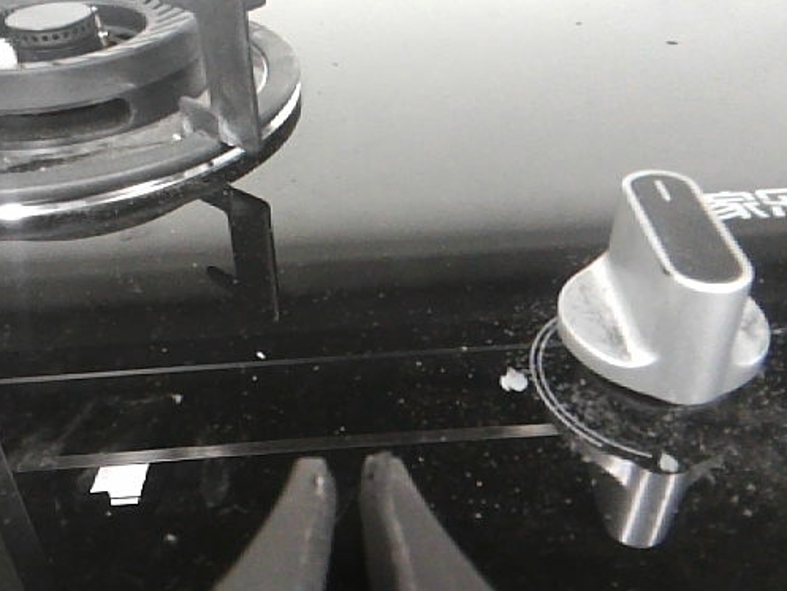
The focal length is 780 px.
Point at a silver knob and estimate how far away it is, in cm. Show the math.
Pixel: (659, 316)
Edges: (628, 387), (720, 223)
Size in pixels = √((720 − 628)² + (387 − 223)²) = 188 px
Real size ≈ 3.6 cm
Depth = focal length × real size / size in pixels = 780 × 3.6 / 188 = 14.9 cm
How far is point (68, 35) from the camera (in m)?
0.287
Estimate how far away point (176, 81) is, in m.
0.281
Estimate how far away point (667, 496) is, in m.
0.150
